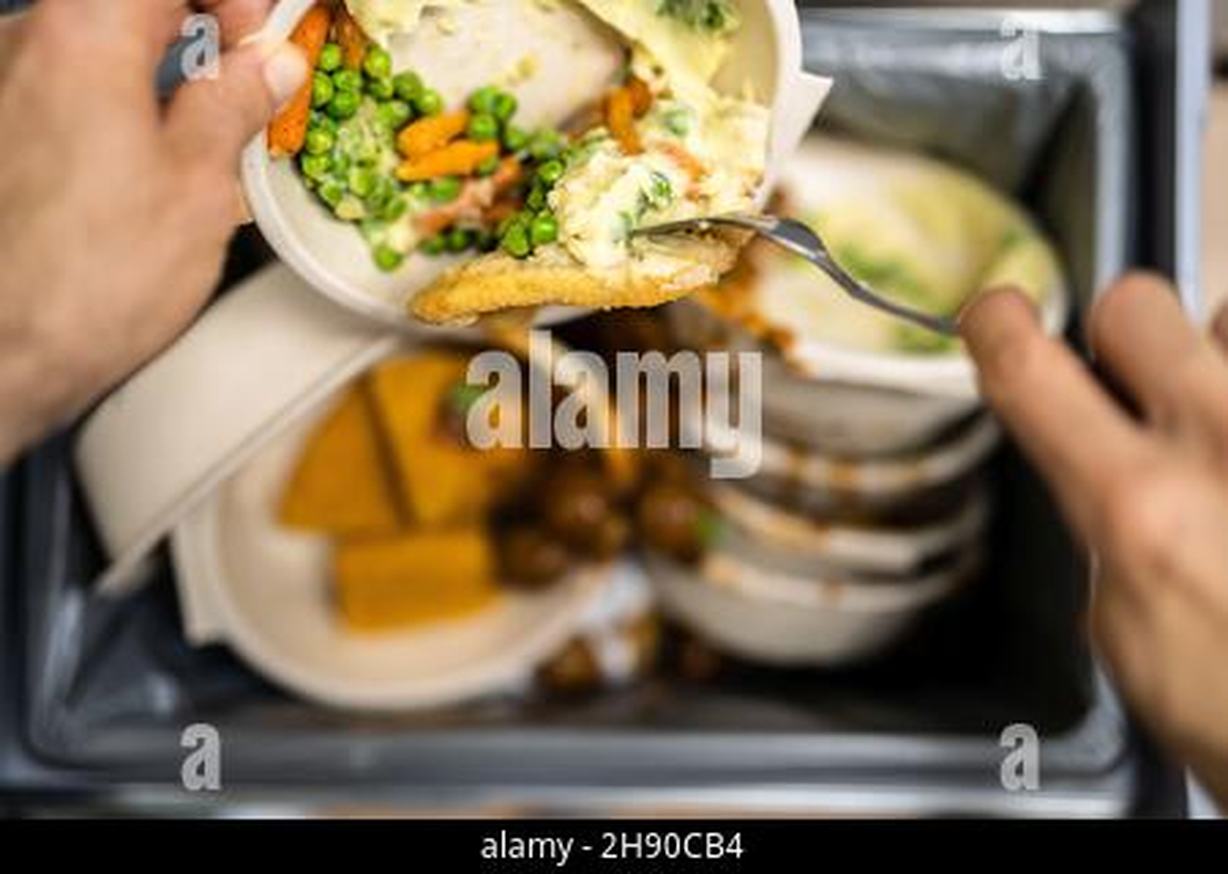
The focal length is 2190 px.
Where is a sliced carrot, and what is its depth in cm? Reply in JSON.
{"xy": [448, 162], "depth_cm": 73.4}
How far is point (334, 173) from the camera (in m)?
0.72
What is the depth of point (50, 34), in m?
0.69
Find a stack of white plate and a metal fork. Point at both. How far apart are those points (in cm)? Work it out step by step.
Stack of white plate: at (852, 419), depth ≈ 94.8 cm
Metal fork: at (811, 252), depth ≈ 73.3 cm
Offset across the image ≈ 6.6 cm
Depth offset = 94.8 − 73.3 = 21.5 cm
Straight-line distance = √(offset across the image² + depth offset²) = √(6.6² + 21.5²) = 22.5 cm
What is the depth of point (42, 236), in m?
0.69
